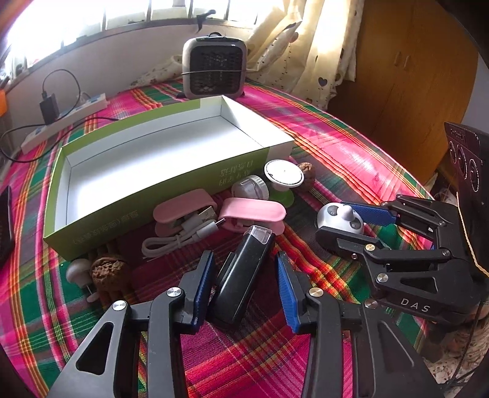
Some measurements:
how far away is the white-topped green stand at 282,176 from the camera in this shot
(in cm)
About 14.6 cm
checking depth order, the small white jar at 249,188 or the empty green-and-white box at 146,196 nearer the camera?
The empty green-and-white box
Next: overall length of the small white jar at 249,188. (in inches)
About 1.1 in
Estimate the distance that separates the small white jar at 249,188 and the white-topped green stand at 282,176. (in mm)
About 29 mm
